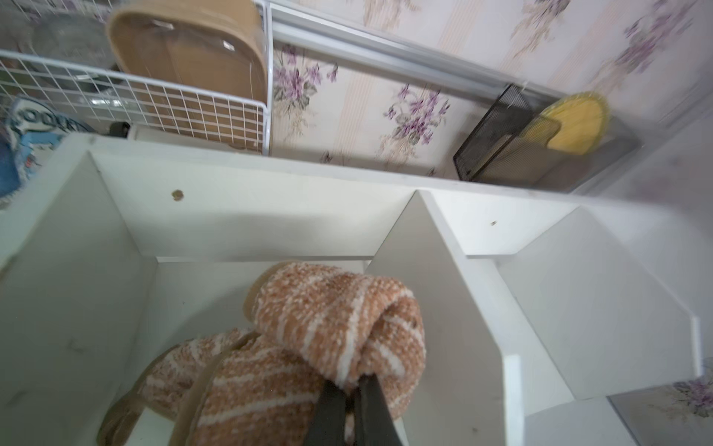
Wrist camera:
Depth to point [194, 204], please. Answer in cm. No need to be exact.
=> Somewhere near 15 centimetres.
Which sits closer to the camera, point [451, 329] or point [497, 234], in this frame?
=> Closer: point [451, 329]
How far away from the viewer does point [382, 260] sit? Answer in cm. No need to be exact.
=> Around 22 centimetres.
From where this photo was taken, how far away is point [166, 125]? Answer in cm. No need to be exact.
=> Roughly 25 centimetres.
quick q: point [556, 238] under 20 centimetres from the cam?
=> nope
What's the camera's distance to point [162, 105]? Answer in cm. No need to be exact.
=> I'd say 23 centimetres.
